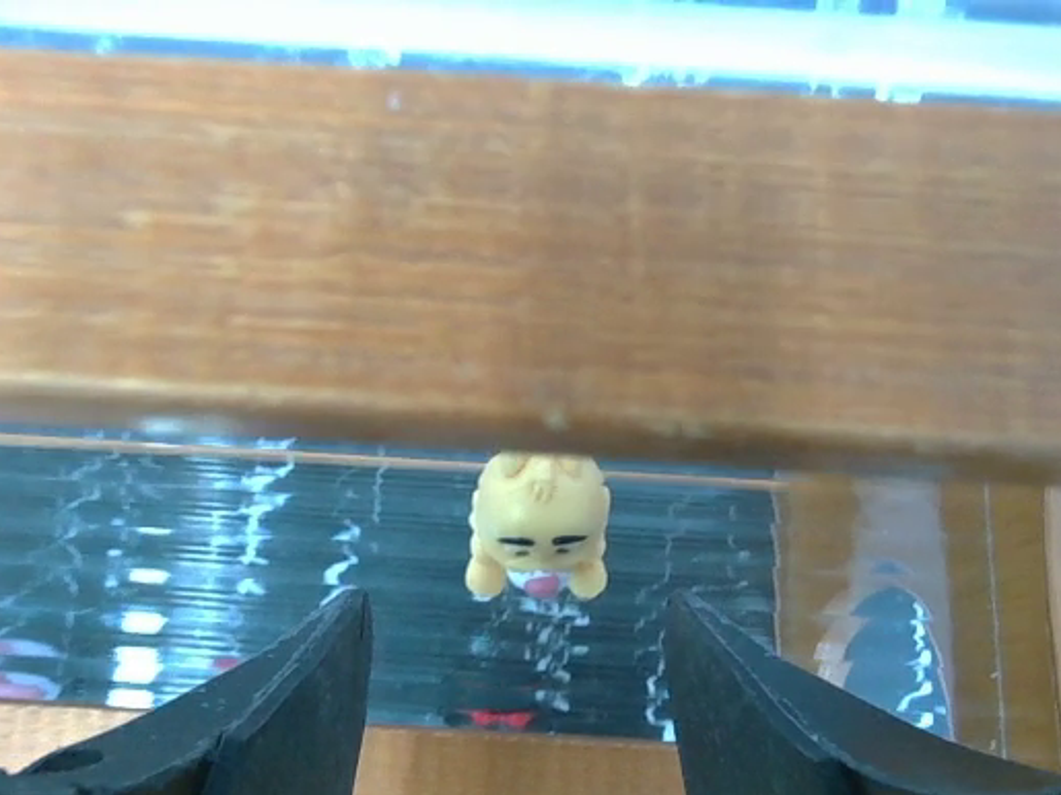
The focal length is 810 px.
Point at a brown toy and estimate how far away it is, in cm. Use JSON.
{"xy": [538, 520], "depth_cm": 13.7}
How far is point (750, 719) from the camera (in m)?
0.092
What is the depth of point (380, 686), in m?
0.318
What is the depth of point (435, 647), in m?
0.322
